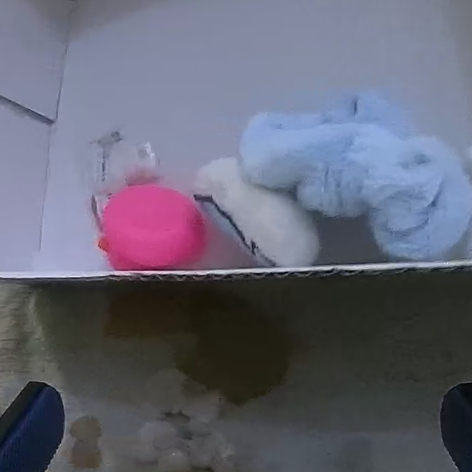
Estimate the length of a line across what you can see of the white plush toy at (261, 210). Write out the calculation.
Actual size ~ 2.4 cm
Edge pixels: (237, 239), (278, 192)
Apparent size = sqrt((278 - 237)**2 + (239 - 192)**2) = 62 px
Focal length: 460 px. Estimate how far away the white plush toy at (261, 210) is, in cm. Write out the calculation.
Distance from the camera = focal length * actual size / apparent size = 460 * 2.4 / 62 = 17.8 cm
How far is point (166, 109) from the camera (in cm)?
24.3
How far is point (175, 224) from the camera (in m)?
0.203
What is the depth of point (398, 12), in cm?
19.7
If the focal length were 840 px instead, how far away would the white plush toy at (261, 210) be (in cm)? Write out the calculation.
Distance from the camera = focal length * actual size / apparent size = 840 * 2.4 / 62 = 32.5 cm
